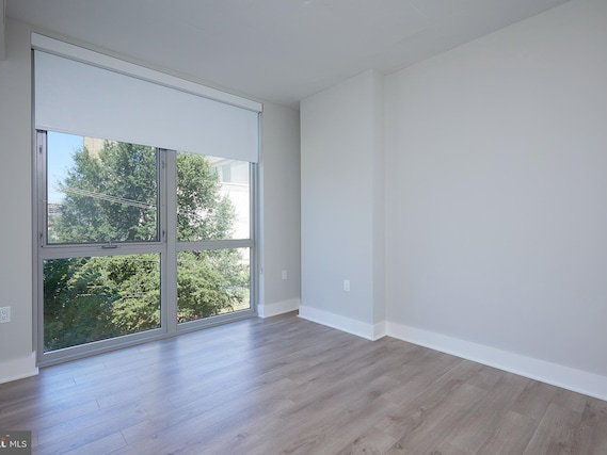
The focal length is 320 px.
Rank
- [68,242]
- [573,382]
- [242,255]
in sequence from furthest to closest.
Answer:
[242,255] > [68,242] > [573,382]

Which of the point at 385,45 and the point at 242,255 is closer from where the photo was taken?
the point at 385,45

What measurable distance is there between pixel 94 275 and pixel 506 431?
329 centimetres

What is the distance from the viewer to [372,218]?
330cm

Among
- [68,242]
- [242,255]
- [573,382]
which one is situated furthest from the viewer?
[242,255]

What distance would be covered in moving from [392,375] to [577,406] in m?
1.14

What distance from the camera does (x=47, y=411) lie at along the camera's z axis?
6.52 feet

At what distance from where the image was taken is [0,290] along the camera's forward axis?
2.37 metres

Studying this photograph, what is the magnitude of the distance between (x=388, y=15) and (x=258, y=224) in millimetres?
2582

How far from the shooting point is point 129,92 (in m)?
2.99

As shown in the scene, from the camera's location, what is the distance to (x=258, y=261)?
13.5 feet

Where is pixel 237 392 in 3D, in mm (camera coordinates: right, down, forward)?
(-459, 1147, 2241)

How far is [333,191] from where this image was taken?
3.68 meters

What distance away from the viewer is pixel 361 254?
3402 millimetres

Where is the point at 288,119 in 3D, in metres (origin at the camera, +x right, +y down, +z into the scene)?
(-0.20, -1.45, 4.36)

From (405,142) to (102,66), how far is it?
2887 millimetres

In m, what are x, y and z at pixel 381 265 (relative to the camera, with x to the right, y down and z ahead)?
(0.82, 0.40, 3.41)

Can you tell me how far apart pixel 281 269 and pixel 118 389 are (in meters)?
2.30

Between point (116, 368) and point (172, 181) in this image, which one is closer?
point (116, 368)

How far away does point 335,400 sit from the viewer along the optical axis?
85.0 inches

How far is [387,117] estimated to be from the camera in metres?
3.43

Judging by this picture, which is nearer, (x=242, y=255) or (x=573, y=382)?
(x=573, y=382)

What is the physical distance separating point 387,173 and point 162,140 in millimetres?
2317
